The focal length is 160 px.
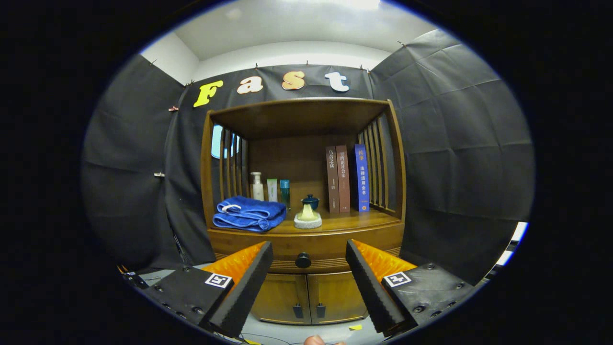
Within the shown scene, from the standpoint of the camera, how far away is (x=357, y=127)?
58.9 cm

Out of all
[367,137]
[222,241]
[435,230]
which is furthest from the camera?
[435,230]

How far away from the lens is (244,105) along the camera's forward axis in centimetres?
36.4

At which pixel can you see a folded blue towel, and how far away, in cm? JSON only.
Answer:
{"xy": [249, 214], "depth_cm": 38.1}

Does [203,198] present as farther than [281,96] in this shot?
No

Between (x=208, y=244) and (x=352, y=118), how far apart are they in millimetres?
1431

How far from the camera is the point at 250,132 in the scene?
58.6 cm

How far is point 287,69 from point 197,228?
69.36 inches

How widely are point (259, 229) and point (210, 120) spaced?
0.386 meters

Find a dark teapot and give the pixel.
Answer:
(310, 202)

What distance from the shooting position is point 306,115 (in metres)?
0.461

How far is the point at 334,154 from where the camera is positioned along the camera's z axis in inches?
21.50

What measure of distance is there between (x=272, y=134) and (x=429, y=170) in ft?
2.860

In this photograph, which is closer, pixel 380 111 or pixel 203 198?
pixel 203 198

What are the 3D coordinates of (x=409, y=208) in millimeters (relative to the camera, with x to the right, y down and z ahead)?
(648, 217, 859)

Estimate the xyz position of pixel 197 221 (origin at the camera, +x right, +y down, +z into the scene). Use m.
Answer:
(-0.920, 0.398, 0.994)

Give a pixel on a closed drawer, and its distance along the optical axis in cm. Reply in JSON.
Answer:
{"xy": [306, 246], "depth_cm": 34.5}

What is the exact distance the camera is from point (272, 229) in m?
0.378

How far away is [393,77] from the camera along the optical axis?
86.9 centimetres

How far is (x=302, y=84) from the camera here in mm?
1066
